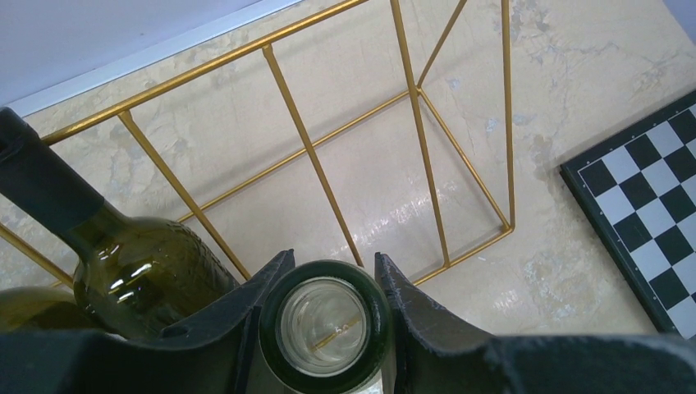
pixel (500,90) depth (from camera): 44cm
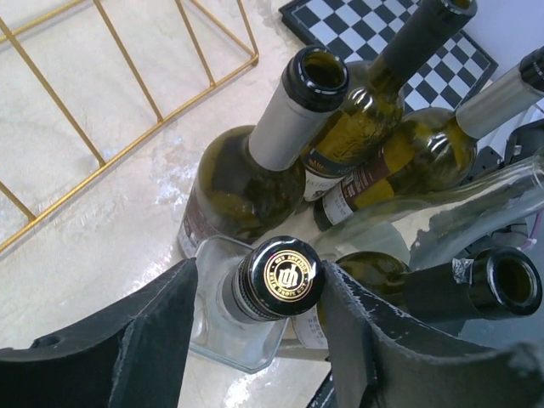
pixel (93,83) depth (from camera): 43cm
